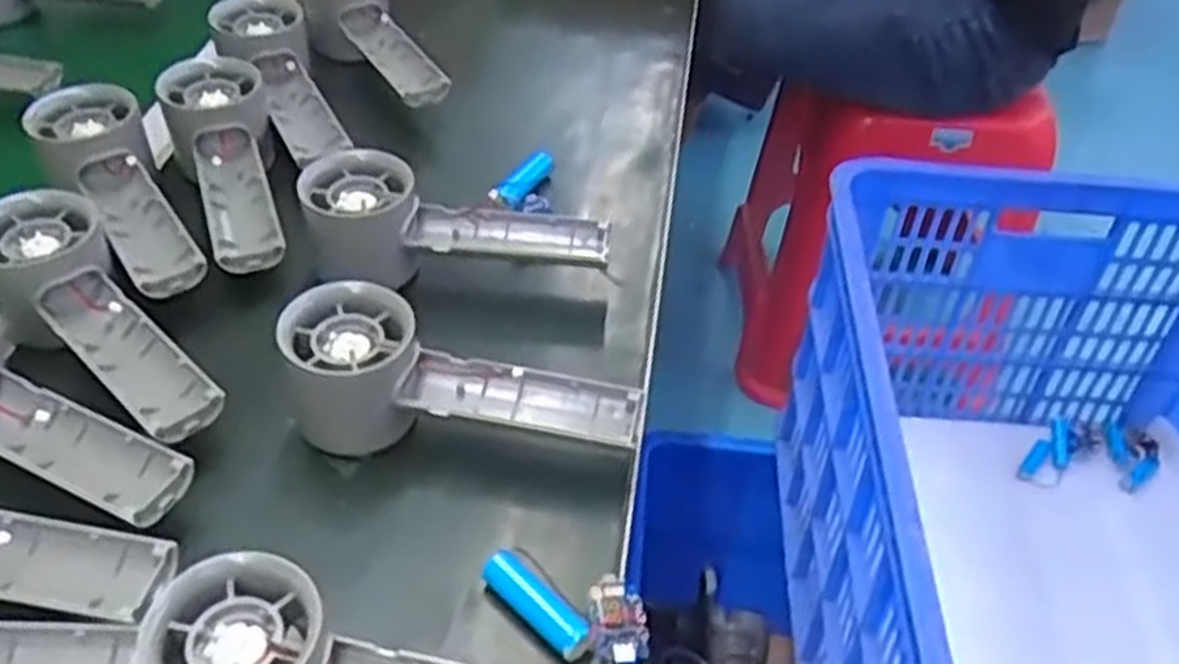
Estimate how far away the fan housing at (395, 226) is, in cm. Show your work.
Edge pixels: (301, 208), (610, 250)
Actual size ≈ 16.6 cm
Size in the image = √((610 − 301)² + (250 − 208)²) = 312 px
Focal length ≈ 1000 px
Depth = focal length × actual size ÷ size in the image = 1000 × 16.6 ÷ 312 = 53.2 cm
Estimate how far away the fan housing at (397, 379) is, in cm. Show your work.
Edge pixels: (292, 400), (638, 388)
Actual size ≈ 15.5 cm
Size in the image = √((638 − 292)² + (400 − 388)²) = 346 px
Depth = focal length × actual size ÷ size in the image = 1000 × 15.5 ÷ 346 = 44.8 cm
